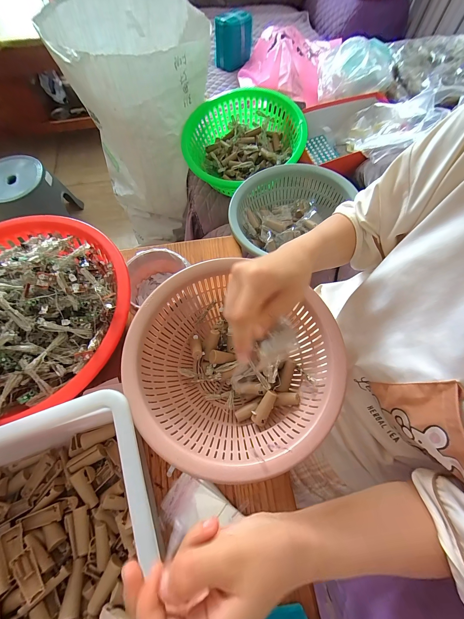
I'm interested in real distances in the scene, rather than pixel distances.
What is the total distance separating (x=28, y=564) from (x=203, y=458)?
0.232 m

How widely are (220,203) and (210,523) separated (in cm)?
71.9

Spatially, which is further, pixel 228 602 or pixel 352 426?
pixel 352 426

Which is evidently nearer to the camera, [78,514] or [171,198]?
[78,514]

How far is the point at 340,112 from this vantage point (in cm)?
69.9

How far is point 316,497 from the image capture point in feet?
1.284

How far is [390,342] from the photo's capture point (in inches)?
10.91

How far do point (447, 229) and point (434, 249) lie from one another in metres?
0.019

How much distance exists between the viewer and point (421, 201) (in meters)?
0.248

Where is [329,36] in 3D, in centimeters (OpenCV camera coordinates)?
(41.5, -116.5, 104.6)

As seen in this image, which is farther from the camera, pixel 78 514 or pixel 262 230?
pixel 262 230

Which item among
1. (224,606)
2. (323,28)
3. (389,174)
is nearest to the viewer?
(224,606)

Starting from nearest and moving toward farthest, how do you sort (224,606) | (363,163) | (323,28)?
(224,606) → (363,163) → (323,28)

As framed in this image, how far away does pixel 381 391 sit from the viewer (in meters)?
0.284

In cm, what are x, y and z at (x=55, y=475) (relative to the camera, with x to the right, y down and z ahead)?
(-23.9, 22.5, 33.2)

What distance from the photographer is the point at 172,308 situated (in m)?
0.393

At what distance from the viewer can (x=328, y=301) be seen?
443mm

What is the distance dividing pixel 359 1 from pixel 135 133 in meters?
1.107

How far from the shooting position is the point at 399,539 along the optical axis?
21.1 centimetres

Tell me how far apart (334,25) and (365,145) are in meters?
0.876

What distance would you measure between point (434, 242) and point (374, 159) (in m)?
0.501

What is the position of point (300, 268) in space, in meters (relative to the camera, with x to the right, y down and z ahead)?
(0.061, -0.037, 0.220)

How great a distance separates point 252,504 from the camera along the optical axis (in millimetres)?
340
